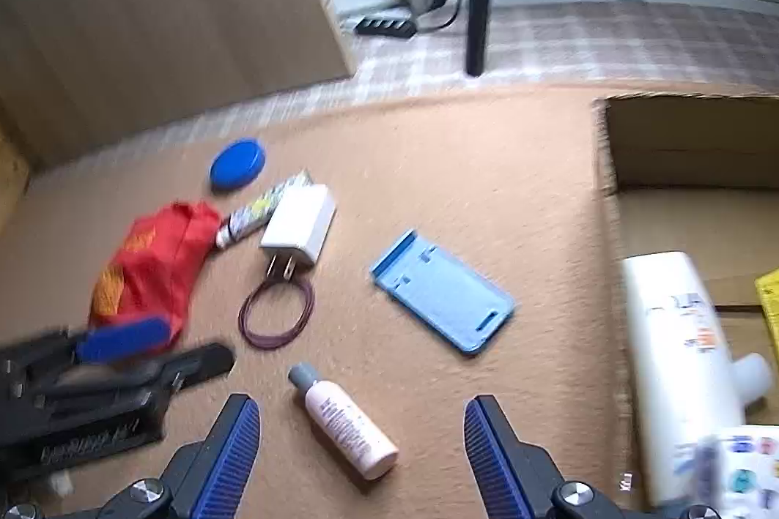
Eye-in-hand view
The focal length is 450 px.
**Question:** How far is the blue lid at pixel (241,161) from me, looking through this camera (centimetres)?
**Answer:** ~35.3 centimeters

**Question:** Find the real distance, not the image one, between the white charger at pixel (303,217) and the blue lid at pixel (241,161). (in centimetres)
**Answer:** ~11.5 centimeters

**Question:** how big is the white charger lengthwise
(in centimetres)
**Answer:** ~5.4 centimeters

